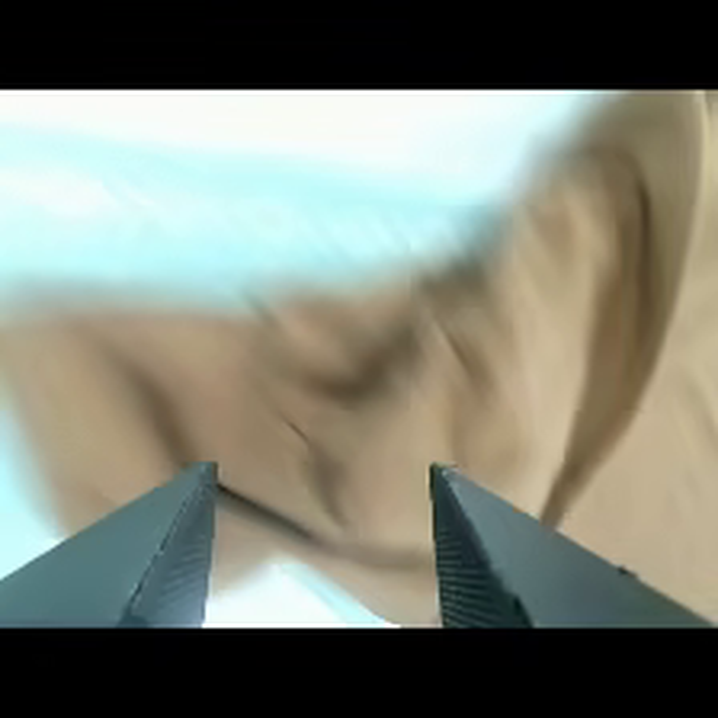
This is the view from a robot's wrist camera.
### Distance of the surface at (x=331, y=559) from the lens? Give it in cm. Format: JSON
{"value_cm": 31.8}

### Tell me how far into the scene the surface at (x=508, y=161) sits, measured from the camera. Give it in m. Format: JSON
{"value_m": 0.325}

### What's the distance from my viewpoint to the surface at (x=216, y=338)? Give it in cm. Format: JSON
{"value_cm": 27.1}

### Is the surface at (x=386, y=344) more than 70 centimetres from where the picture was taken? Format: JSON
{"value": false}

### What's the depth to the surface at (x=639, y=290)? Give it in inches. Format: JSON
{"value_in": 15.2}

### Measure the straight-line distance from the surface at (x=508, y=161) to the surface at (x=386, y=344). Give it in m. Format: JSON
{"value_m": 0.095}

